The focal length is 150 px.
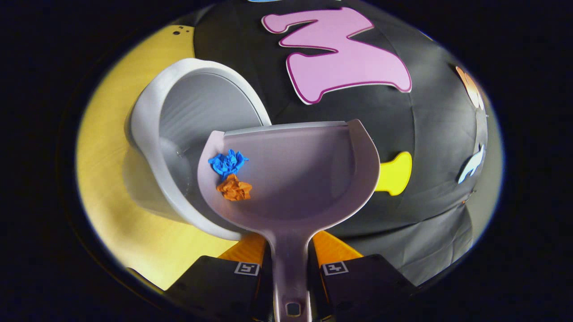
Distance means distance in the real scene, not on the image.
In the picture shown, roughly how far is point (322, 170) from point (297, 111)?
0.241 metres

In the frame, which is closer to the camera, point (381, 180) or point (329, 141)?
point (329, 141)

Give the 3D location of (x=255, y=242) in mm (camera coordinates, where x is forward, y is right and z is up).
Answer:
(104, -27, -76)

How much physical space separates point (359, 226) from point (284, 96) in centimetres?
58.9

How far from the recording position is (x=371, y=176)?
0.432 ft

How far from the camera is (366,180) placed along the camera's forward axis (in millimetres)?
136

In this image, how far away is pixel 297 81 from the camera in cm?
28.9

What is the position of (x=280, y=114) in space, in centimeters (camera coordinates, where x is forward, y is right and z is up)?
(36.5, -1.7, 15.4)

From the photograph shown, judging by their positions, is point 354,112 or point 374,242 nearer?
point 354,112

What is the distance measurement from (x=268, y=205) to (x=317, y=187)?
61 mm

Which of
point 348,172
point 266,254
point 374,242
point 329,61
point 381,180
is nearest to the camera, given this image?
point 266,254

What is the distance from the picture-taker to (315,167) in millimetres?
168

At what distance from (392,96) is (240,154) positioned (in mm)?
382

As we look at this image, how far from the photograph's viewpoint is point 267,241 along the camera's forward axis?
108 millimetres

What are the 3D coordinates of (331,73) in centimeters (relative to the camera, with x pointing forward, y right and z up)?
(25.5, 10.1, 23.7)

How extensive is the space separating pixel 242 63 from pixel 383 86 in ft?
1.288

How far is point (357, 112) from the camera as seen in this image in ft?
0.974

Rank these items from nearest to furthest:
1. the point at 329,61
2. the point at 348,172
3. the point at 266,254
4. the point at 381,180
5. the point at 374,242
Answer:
the point at 266,254
the point at 348,172
the point at 329,61
the point at 381,180
the point at 374,242

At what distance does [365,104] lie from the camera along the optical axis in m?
0.281

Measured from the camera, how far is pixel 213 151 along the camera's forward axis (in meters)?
0.174

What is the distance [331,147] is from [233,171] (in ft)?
0.421

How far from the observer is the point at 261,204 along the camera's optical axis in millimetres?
159

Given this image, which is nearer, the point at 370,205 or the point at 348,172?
the point at 348,172
